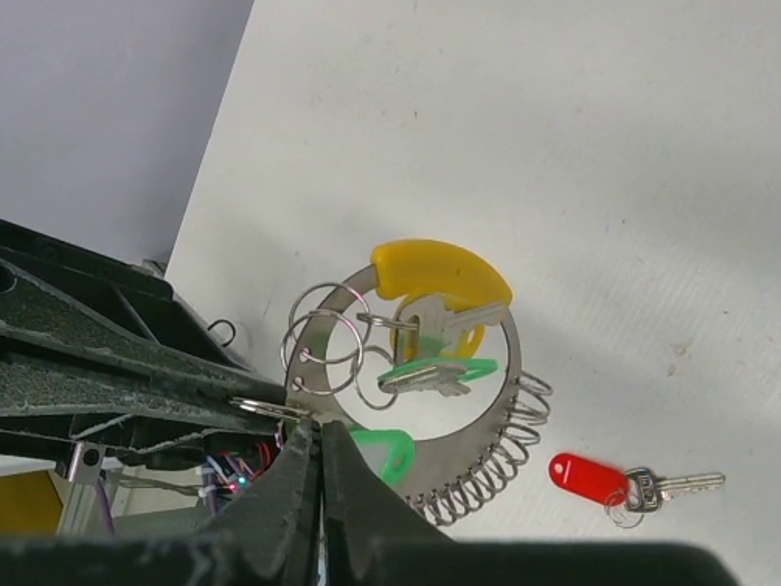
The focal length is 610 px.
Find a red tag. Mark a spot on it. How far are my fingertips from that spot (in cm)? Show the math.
Where the fingertips would meet: pixel (322, 432), depth ~ 14.9 cm
Red tag: pixel (600, 484), depth ~ 35.0 cm
Ahead = object depth - fingertip depth = 35.0 - 14.9 = 20.1 cm
Right of the fingertips ~ 16.0 cm
Down from the fingertips ~ 5.4 cm
Distance = sqrt(ahead**2 + right**2 + down**2) = sqrt(20.1**2 + 16.0**2 + 5.4**2) = 26.3 cm
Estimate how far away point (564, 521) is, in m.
0.369
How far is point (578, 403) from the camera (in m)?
0.367
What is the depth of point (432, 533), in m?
0.080
